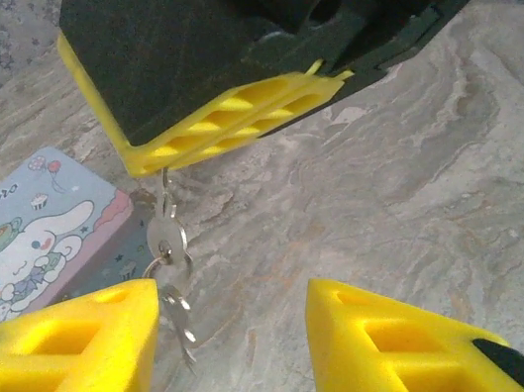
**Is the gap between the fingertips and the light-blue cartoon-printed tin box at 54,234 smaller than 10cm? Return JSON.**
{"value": false}

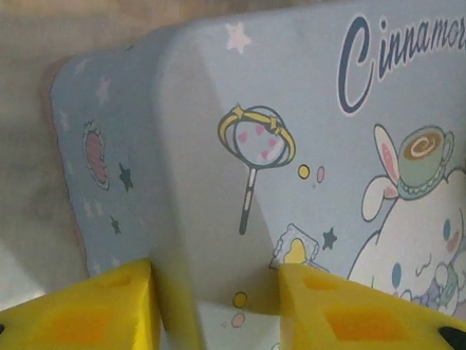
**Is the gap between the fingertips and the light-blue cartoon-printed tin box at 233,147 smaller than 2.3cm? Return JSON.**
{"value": false}

